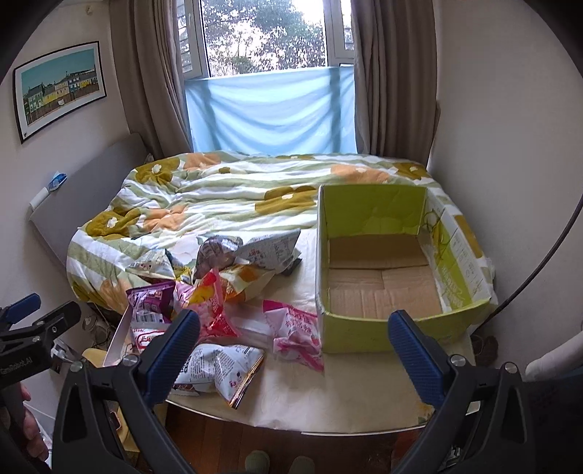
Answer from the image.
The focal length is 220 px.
Query: What's the distance from my viewpoint to the spot at [440, 230]?
a: 63.4cm
b: 22.0cm
c: 107.7cm
d: 37.4cm
Result: d
Query: Out of the spot at [254, 292] and the spot at [454, 191], which is closer in?
a: the spot at [454, 191]
b: the spot at [254, 292]
Result: b
Query: Determine whether the spot at [396, 113] is positioned at a distance of less than 230cm from the camera.
a: No
b: Yes
Result: b
Query: How far is the spot at [340, 221] from where the picture was taken?
a: 29.1cm
b: 17.4cm
c: 48.6cm
d: 10.4cm
Result: c
Query: Figure out whether the spot at [345, 388] or the spot at [107, 233] is nearer the camera.
a: the spot at [345, 388]
b: the spot at [107, 233]
Result: a
Query: How far off is the spot at [454, 191] from the spot at [254, 292]?
a: 32.8cm
b: 128.1cm
c: 64.8cm
Result: b
Query: Not the pixel distance, the real one: how far is the spot at [440, 230] from the spot at [345, 388]?
a: 33.8cm
b: 17.1cm
c: 4.3cm
d: 8.6cm
Result: a
